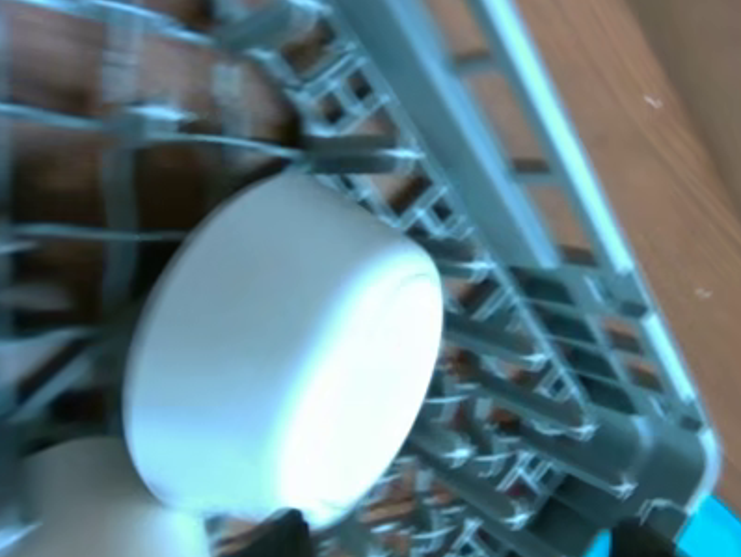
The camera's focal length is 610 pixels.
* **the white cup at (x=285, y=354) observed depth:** 0.17 m
